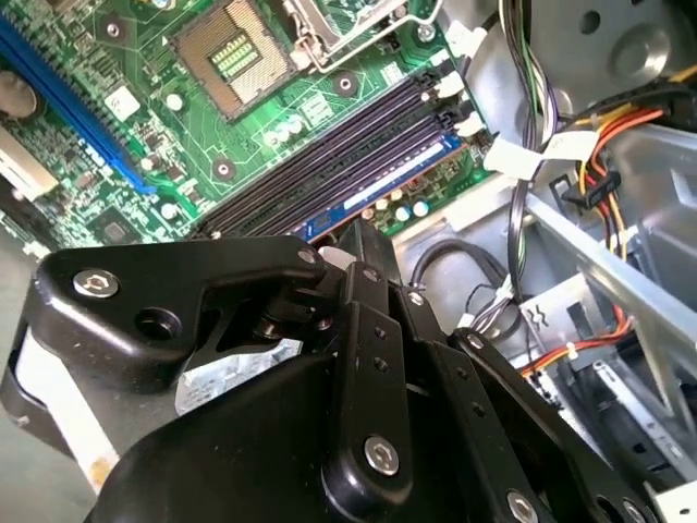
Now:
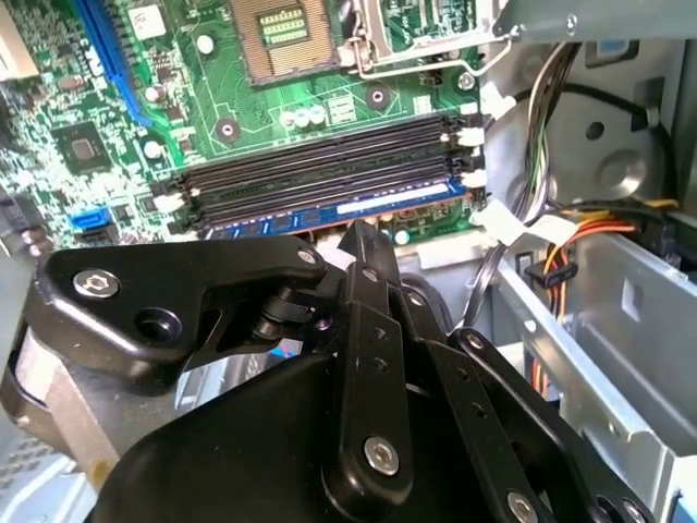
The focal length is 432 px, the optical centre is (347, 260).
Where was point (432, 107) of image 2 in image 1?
[402, 71]
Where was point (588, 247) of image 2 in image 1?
[625, 149]
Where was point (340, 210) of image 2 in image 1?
[347, 206]
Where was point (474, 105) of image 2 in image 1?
[444, 52]
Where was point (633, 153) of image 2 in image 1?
[645, 27]
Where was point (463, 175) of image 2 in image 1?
[456, 127]
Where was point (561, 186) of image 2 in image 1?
[574, 95]
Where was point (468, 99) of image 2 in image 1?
[436, 49]
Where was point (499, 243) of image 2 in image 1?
[519, 181]
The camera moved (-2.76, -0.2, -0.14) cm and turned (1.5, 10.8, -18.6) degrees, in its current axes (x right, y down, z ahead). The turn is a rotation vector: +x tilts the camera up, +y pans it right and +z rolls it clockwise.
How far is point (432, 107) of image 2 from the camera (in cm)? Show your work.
Same point in image 1: (402, 71)
Lens distortion: small
Without the rotation = (402, 71) rotated by (-1.5, -10.8, 18.6) degrees = (375, 101)
Shift in x = 375 - 432 = -57 px
Pixels from centre = 375 - 347 = 28 px
Depth = (focal length * move right - pixels from centre * move ahead) / shift = (432 * (-2.76) - 28 * (-0.14)) / (-57) = (-1192.32 - (-3.92)) / (-57) = -1188.4 / (-57) = 20.8 cm
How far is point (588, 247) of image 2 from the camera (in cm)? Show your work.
Same point in image 1: (625, 149)
Lens distortion: small
Without the rotation = (625, 149) rotated by (-1.5, -10.8, 18.6) degrees = (538, 243)
Shift in x = 538 - 588 = -50 px
Pixels from centre = 538 - 347 = 191 px
Depth = (focal length * move right - pixels from centre * move ahead) / shift = (432 * (-2.76) - 191 * (-0.14)) / (-50) = (-1192.32 - (-26.74)) / (-50) = -1165.58 / (-50) = 23.3 cm
